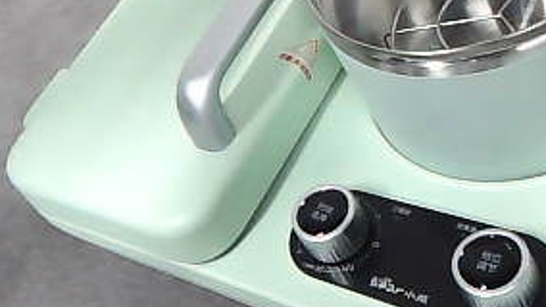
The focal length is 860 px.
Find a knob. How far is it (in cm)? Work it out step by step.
Location: (493, 261)
Opposite edges: (462, 291), (531, 257)
Span in pixels = √((531 - 462)² + (291 - 257)²) = 77 px
Real span ≈ 3.1 cm
Distance from the camera = focal length · real span / span in pixels = 860 · 3.1 / 77 = 34.6 cm
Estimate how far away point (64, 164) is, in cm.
48.6
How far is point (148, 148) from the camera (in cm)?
46.4
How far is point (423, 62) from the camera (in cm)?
35.0
